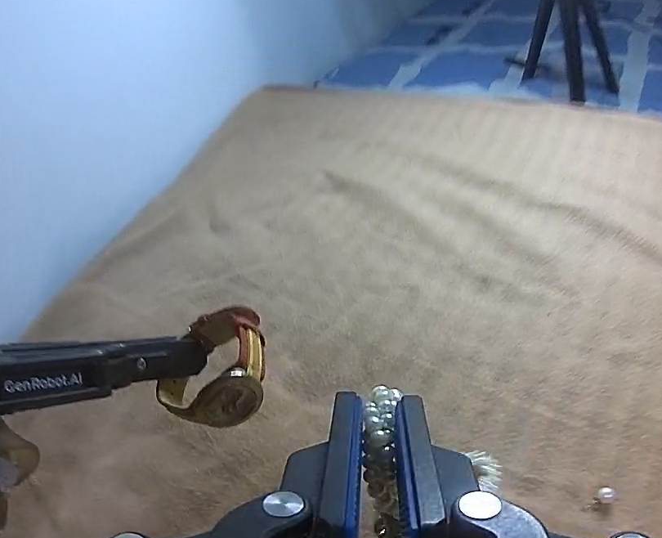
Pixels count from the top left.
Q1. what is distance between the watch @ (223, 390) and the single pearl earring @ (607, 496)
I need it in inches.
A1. 8 inches

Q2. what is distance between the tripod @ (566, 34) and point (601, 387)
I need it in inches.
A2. 15 inches

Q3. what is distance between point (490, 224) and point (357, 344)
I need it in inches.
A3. 6 inches

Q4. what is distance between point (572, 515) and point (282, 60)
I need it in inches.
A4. 26 inches

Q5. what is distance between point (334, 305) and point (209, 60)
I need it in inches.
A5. 16 inches

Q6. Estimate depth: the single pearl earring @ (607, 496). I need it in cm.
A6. 21 centimetres

